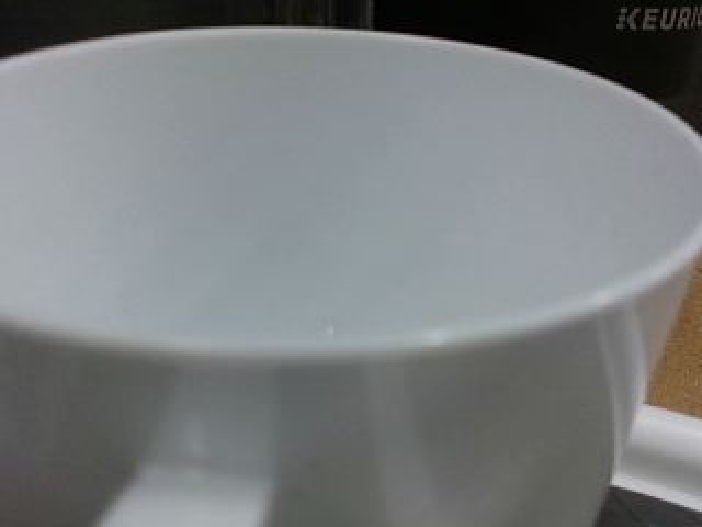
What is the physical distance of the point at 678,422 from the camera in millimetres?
130

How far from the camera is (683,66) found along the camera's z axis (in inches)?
13.06

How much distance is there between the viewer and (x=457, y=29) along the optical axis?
1.203 ft

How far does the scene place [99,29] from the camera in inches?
22.46

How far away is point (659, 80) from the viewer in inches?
12.86

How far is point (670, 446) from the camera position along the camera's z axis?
12.9 cm
